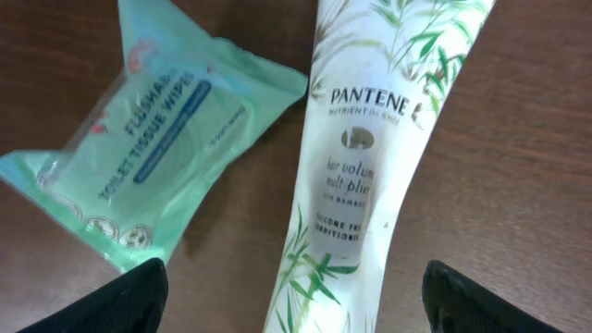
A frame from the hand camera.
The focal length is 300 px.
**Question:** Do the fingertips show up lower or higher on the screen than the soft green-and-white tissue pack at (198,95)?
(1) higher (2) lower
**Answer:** 2

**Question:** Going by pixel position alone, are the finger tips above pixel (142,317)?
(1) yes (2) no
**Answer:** 1

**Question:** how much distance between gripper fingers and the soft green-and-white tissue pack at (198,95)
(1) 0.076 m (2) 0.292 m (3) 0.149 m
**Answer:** 1

